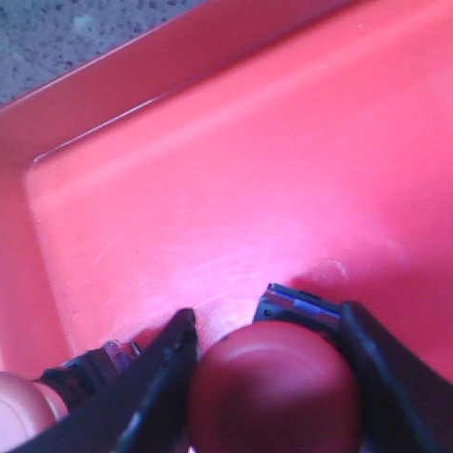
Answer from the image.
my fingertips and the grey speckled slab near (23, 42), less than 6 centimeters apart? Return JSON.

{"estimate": false}

